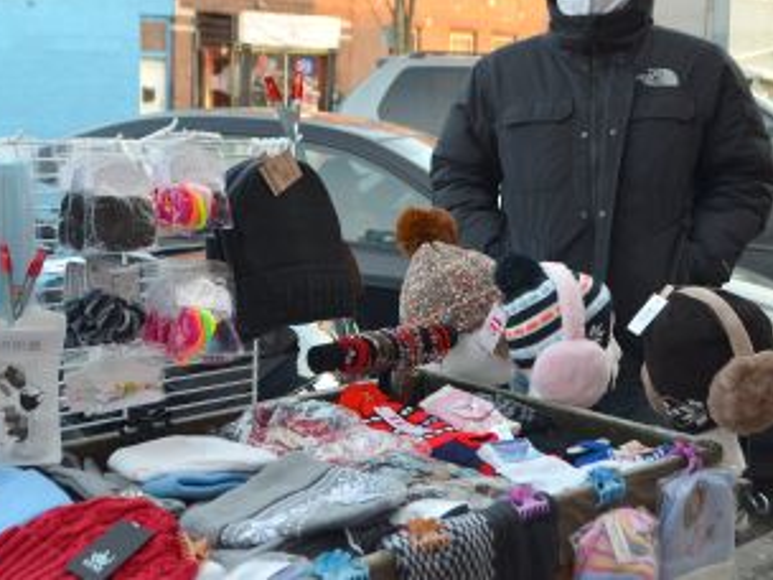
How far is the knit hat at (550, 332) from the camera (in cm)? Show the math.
Edges: (557, 262), (557, 404)
True size ≈ 29.1 cm
Size in pixels = 404 − 262 = 142 px
Focal length ≈ 1190 px
Depth = focal length × true size ÷ size in pixels = 1190 × 29.1 ÷ 142 = 243.9 cm
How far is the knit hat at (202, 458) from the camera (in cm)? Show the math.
Edges: (108, 466), (272, 451)
True size ≈ 27.7 cm
Size in pixels = √((272 − 108)² + (466 − 451)²) = 165 px
Depth = focal length × true size ÷ size in pixels = 1190 × 27.7 ÷ 165 = 199.8 cm
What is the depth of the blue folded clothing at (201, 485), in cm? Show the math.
Edges: (139, 485), (248, 479)
True size ≈ 17.3 cm
Size in pixels = √((248 − 139)² + (485 − 479)²) = 109 px
Depth = focal length × true size ÷ size in pixels = 1190 × 17.3 ÷ 109 = 188.9 cm
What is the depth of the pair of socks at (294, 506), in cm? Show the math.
Edges: (183, 528), (402, 480)
True size ≈ 33.4 cm
Size in pixels = √((402 − 183)² + (528 − 480)²) = 224 px
Depth = focal length × true size ÷ size in pixels = 1190 × 33.4 ÷ 224 = 177.4 cm
